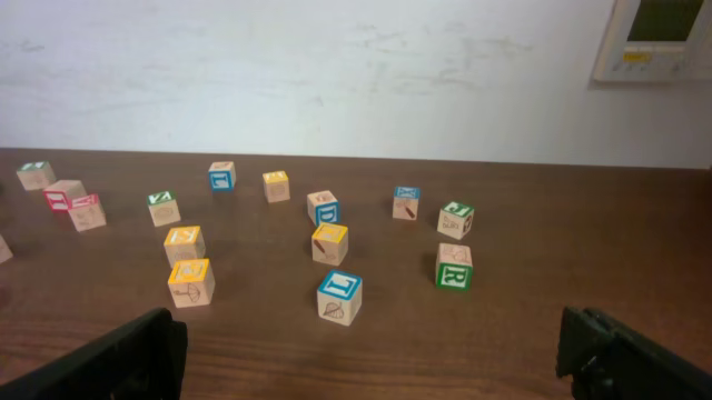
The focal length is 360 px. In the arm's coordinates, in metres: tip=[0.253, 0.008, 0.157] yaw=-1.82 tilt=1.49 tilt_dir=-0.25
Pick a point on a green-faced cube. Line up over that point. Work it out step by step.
Green-faced cube: pixel (456, 212)
Spot straight below the gripper: below the picture
Offset right in the picture ≈ 0.118 m
Offset up in the picture ≈ 0.298 m
Picture right, in the arm's axes = (cos(yaw), sin(yaw)) = (cos(-1.82), sin(-1.82)) = (-0.247, -0.969)
Picture up, in the arm's axes = (-sin(yaw), cos(yaw)) = (0.969, -0.247)
Move = offset right * picture right + offset up * picture up = 0.118 * (-0.247, -0.969) + 0.298 * (0.969, -0.247) = (0.260, -0.188) m
Target = tip + move = (0.253, 0.008) + (0.260, -0.188) = (0.513, -0.180) m
Distance to move = sqrt(0.260^2 + (-0.188)^2) = 0.321 m
Lined up before the move (within 0.02 m)? 0.321 >= 0.02, so no
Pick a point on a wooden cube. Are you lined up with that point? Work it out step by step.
Wooden cube: pixel (191, 282)
Spot straight below the gripper: below the picture
Offset right in the picture ≈ -0.144 m
Offset up in the picture ≈ 0.171 m
Picture right, in the arm's axes = (cos(yaw), sin(yaw)) = (cos(-1.82), sin(-1.82)) = (-0.247, -0.969)
Picture up, in the arm's axes = (-sin(yaw), cos(yaw)) = (0.969, -0.247)
Move = offset right * picture right + offset up * picture up = -0.144 * (-0.247, -0.969) + 0.171 * (0.969, -0.247) = (0.201, 0.097) m
Target = tip + move = (0.253, 0.008) + (0.201, 0.097) = (0.454, 0.105) m
Distance to move = sqrt(0.201^2 + 0.097^2) = 0.223 m
Lined up (within 0.02 m)? 0.223 >= 0.02, so no
